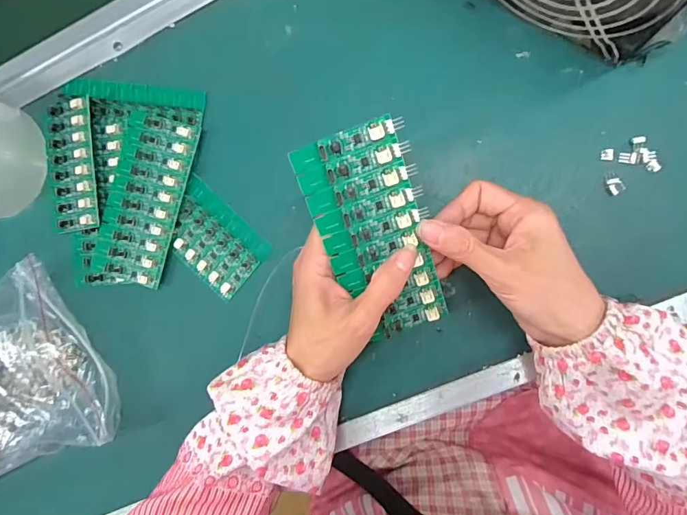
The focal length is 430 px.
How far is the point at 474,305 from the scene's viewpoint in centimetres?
32.6

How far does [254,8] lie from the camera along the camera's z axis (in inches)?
14.24

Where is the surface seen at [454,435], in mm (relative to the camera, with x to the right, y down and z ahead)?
(120, 191, 460)

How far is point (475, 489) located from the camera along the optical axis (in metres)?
0.41

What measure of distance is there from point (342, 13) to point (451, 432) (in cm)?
41.6

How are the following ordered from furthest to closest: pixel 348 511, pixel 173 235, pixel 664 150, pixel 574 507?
pixel 348 511 > pixel 574 507 > pixel 173 235 > pixel 664 150

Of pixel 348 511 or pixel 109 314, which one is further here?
pixel 348 511

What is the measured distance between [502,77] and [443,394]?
24.6 cm

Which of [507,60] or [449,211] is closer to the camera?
[449,211]

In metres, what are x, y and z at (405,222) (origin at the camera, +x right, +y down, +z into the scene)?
(0.038, -0.022, 0.263)

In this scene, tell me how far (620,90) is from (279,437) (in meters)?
0.34

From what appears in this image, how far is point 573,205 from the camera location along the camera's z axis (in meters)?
0.32

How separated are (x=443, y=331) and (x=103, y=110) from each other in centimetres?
34.5

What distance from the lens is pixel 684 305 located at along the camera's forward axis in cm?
29.8

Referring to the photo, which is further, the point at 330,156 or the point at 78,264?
the point at 78,264

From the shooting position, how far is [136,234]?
1.183 feet

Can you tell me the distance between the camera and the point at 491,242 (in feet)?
0.97

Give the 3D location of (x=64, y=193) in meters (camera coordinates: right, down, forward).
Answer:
(-0.242, -0.055, 0.373)

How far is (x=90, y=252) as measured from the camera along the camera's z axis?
37.2cm

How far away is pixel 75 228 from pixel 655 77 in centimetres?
47.4

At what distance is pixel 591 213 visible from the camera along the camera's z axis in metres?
0.32

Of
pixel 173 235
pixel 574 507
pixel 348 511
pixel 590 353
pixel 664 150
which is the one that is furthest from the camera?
pixel 348 511

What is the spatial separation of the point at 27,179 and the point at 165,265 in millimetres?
150
